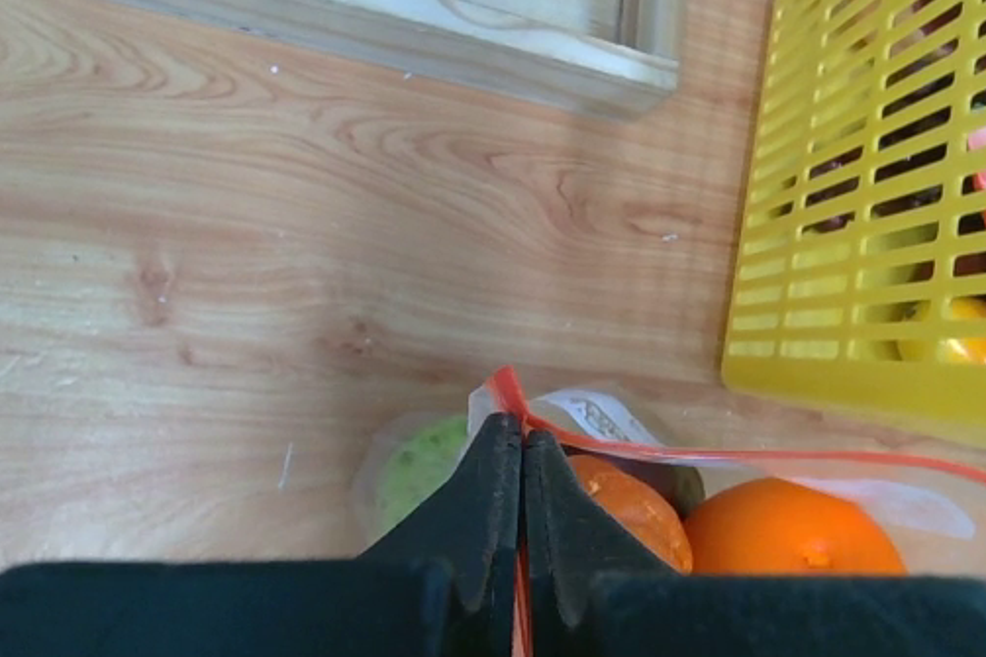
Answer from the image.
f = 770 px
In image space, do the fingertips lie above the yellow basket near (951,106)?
No.
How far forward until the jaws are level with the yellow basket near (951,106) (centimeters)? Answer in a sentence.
The along-axis distance from the fingertips to the yellow basket near (951,106) works out to 18.0 cm.
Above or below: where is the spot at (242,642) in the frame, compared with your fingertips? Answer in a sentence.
In the frame, the spot at (242,642) is below the fingertips.
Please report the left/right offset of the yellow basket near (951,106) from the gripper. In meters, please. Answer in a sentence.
Taken left-right from the claw, the yellow basket near (951,106) is located 0.160 m to the right.
